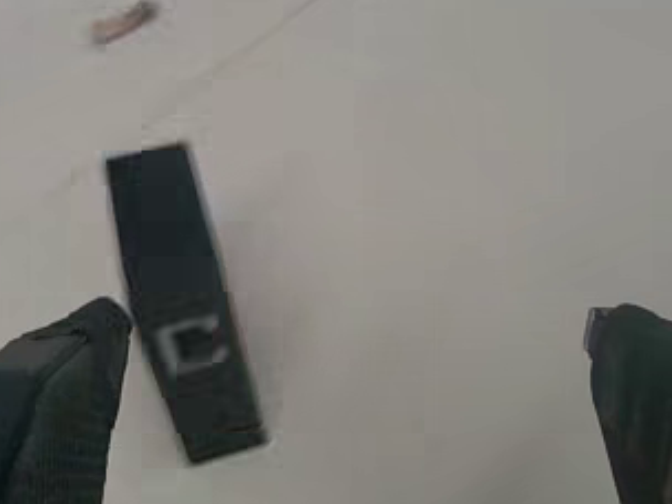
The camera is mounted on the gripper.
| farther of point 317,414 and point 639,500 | Point 317,414 |
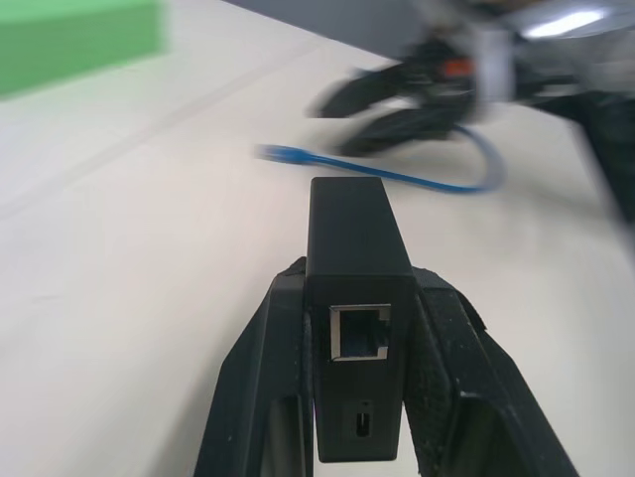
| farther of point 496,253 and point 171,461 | Point 496,253 |
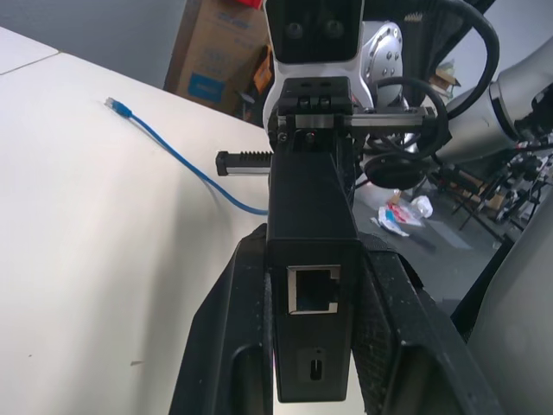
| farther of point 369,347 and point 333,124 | Point 333,124 |
